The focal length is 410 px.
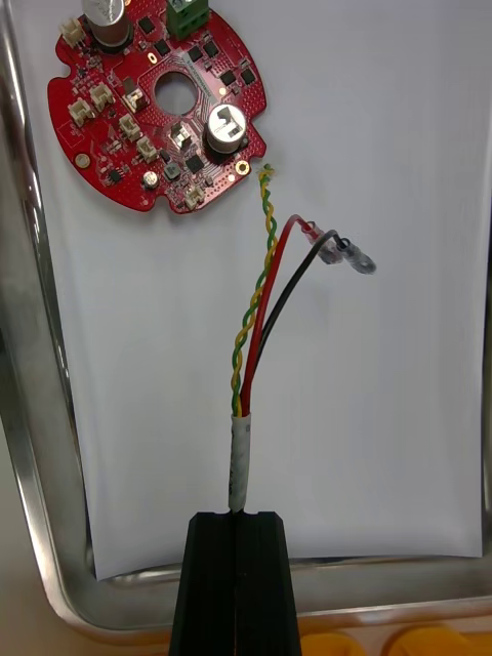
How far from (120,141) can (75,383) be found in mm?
117

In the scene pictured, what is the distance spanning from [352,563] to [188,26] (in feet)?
0.897

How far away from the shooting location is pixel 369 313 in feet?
0.649

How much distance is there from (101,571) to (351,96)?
0.888ft

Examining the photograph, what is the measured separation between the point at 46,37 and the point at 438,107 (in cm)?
17.5

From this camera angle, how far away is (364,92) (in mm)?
179

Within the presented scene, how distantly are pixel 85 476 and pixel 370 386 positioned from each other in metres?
0.157

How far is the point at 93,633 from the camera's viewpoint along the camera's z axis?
0.203 meters

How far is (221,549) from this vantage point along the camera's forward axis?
0.091m

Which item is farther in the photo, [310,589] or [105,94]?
[310,589]

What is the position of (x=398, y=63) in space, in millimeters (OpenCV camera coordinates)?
(71, -117, 176)

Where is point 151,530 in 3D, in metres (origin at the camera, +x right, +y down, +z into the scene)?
(-0.047, 0.111, 0.221)

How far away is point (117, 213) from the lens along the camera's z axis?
0.189 meters

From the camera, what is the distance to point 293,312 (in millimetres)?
198

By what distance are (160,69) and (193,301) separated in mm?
102

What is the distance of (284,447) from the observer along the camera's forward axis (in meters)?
0.211

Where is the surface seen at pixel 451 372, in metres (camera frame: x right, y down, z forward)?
(0.109, 0.023, 0.204)

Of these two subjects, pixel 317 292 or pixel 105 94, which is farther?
pixel 317 292

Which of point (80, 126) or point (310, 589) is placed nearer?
point (80, 126)

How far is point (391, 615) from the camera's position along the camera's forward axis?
0.654ft

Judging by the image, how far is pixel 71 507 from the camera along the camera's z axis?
0.206 metres
